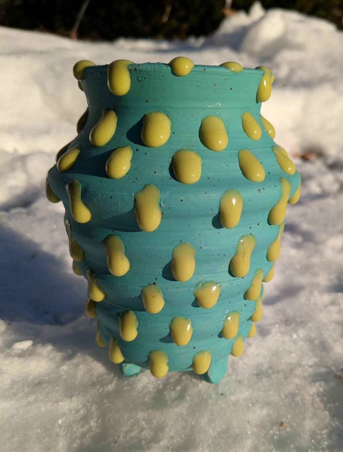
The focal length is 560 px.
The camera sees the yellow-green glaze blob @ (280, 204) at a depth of 288mm.
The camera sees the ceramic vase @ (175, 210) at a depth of 266mm.
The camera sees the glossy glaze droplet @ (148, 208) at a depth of 262mm.
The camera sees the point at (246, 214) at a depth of 278mm.
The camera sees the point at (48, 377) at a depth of 338mm.
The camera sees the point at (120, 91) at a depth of 268mm.
